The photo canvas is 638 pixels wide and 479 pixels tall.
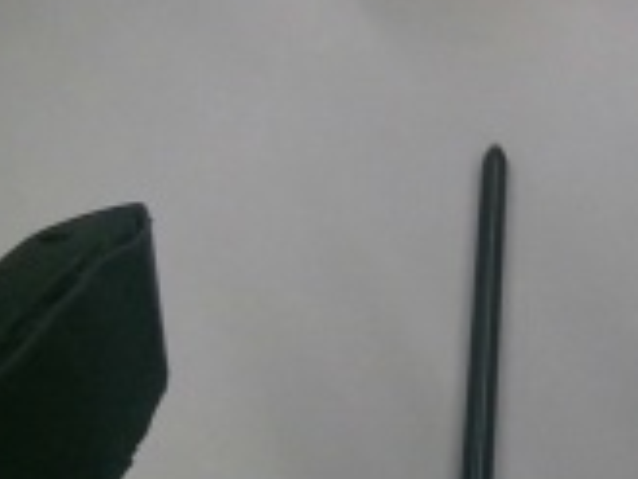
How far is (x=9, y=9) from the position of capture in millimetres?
277

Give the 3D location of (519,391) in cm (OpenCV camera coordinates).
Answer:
(5.0, 3.7, 20.6)

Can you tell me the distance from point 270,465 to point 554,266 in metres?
0.087

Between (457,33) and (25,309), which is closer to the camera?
(25,309)

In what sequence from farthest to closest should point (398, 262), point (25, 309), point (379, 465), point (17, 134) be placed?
point (17, 134) → point (398, 262) → point (379, 465) → point (25, 309)

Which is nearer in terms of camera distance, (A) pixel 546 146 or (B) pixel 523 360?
(B) pixel 523 360

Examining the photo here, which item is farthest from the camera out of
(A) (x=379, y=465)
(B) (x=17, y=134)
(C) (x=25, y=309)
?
(B) (x=17, y=134)

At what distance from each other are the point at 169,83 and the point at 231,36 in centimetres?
2.4

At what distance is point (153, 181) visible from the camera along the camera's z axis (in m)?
0.243

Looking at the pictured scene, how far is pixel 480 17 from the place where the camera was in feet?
0.864

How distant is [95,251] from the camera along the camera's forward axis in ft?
0.278

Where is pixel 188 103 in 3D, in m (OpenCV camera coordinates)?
(-0.037, -0.040, 0.255)

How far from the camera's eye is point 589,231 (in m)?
0.225

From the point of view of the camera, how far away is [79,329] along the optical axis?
0.260ft

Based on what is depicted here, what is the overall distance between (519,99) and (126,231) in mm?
181

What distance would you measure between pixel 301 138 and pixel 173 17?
62 mm

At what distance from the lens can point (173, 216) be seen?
9.35 inches

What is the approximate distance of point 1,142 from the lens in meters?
0.253

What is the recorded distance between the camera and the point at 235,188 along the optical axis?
0.787 feet

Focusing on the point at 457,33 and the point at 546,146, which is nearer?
the point at 546,146

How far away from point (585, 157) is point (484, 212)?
0.037 meters

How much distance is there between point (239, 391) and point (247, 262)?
0.034 meters

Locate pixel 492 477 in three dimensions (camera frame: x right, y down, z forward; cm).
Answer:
(4.1, 5.5, 19.7)
